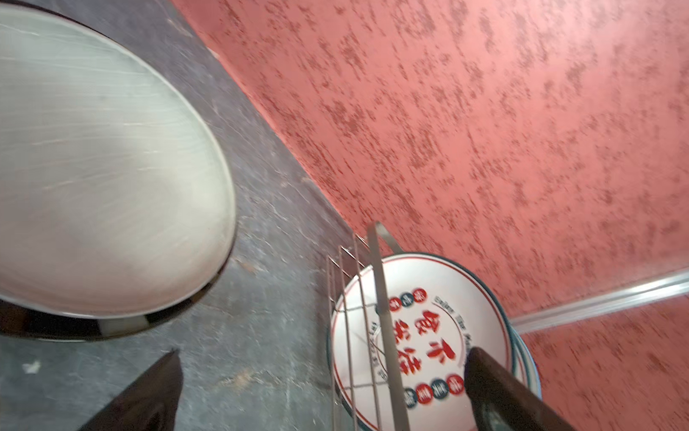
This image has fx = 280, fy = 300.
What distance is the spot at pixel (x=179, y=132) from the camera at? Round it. In camera coordinates, the spot at pixel (x=179, y=132) has a depth of 25 cm.
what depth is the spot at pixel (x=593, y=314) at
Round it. Along the camera's viewing axis, the spot at pixel (x=593, y=314) is 82 cm out.
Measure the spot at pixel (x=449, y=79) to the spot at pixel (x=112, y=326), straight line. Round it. A string stretched from the spot at pixel (x=449, y=79) to the spot at pixel (x=112, y=326) would measure 49 cm.
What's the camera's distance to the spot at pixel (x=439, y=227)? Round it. The depth of the spot at pixel (x=439, y=227) is 66 cm.
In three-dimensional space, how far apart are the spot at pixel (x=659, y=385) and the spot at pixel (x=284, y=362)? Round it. The actual distance between the spot at pixel (x=659, y=385) and the spot at pixel (x=284, y=362) is close to 87 cm.
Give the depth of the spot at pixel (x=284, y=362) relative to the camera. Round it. The range from the camera to the spot at pixel (x=284, y=362) is 30 cm.
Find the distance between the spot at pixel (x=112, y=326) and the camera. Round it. The camera is separated from the spot at pixel (x=112, y=326) by 16 cm.
